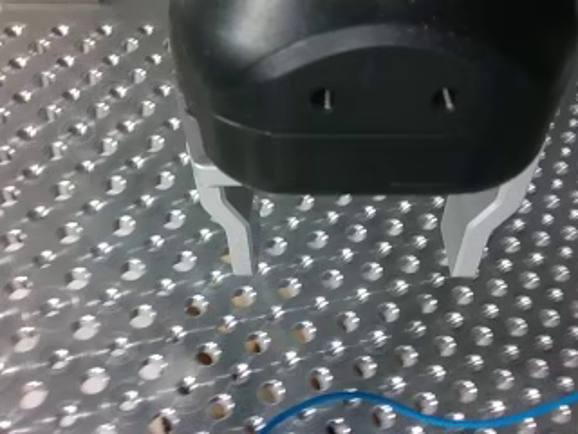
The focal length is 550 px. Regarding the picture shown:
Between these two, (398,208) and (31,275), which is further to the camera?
(398,208)

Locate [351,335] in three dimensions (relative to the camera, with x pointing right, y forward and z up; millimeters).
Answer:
(26, 226, -49)

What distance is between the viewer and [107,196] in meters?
0.233

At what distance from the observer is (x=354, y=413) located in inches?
8.27

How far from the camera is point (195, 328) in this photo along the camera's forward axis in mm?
213

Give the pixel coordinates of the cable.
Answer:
[468, 424]

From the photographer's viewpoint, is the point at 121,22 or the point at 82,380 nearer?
the point at 82,380

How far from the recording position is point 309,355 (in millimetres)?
218

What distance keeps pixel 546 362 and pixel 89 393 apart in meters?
0.192

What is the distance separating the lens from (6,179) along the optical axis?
226mm

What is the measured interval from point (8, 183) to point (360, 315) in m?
0.153

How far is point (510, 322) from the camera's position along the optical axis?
9.76 inches

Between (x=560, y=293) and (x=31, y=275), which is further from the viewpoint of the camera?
(x=560, y=293)

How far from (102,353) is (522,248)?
0.202 meters

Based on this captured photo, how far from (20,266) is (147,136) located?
0.078 m

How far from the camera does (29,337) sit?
0.197 meters

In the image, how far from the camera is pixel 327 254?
9.59 inches

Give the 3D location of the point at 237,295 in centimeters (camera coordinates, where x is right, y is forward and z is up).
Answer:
(-2.1, 22.4, -3.2)
